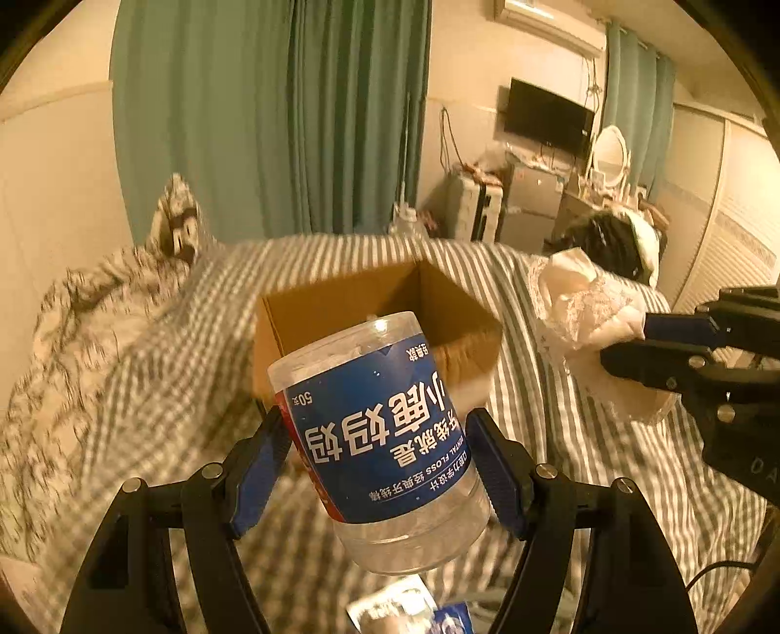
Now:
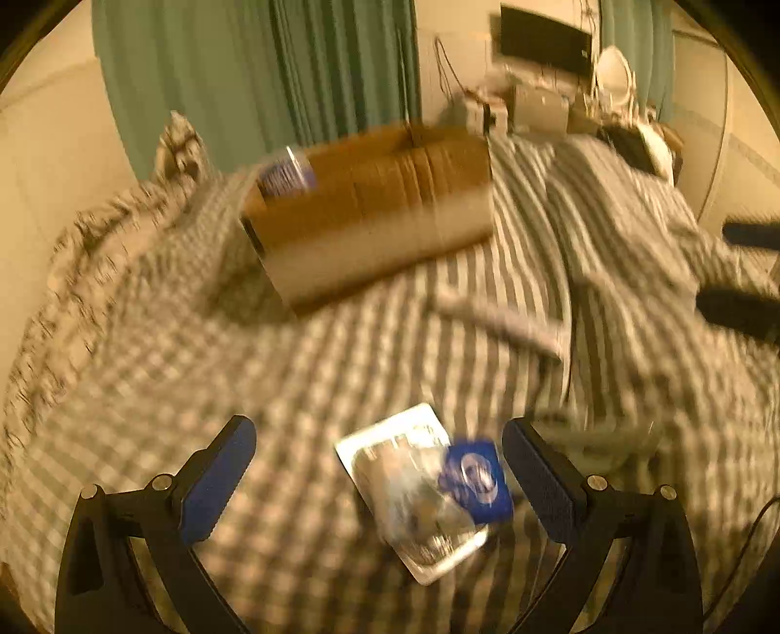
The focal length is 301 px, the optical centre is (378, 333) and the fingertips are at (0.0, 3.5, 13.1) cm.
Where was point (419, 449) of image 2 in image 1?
[411, 615]
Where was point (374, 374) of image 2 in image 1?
[375, 555]
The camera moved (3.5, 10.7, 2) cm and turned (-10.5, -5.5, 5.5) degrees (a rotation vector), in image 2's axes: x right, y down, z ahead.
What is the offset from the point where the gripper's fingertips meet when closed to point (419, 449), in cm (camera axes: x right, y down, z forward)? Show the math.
In image 1: (411, 615)
Lens distortion: too large to triangulate
Depth by eye ≈ 14.8 cm
Right of the camera ≈ 2.1 cm
Down from the camera ≈ 6.1 cm
From the fingertips = (right, down, depth) - fingertips = (2.1, 6.1, 14.8) - (0.0, 3.5, 13.1) = (2.1, 2.6, 1.7) cm
Is that point where the fingertips would close? no
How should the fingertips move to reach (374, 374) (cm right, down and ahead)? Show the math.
In image 1: (375, 555)
Lens distortion: too large to triangulate
Depth by eye ≈ 20.1 cm
Right of the camera = (x - centre x) · depth / focal length = (374 - 378) · 20.1 / 301 = -0.3 cm
Down from the camera = (y - centre y) · depth / focal length = (374 - 333) · 20.1 / 301 = 2.7 cm
From the fingertips = (right, down, depth) - fingertips = (-0.3, 2.7, 20.1) - (0.0, 3.5, 13.1) = (-0.3, -0.8, 7.0) cm
Is that point where the fingertips would close? no
